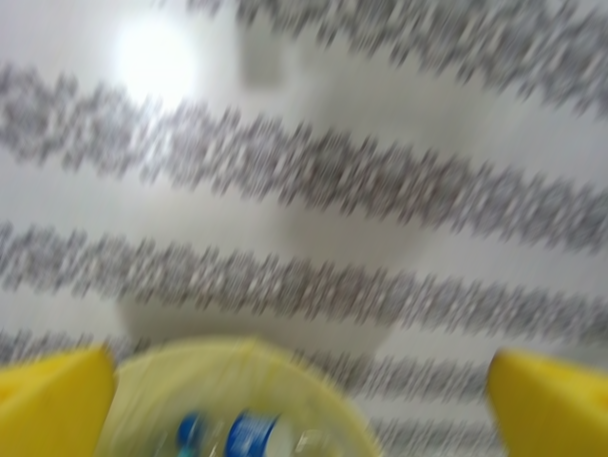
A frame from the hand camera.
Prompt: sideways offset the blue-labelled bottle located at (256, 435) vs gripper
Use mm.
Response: left: 40 mm

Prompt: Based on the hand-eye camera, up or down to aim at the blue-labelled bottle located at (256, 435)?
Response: down

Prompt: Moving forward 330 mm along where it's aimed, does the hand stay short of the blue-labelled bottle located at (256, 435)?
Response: no

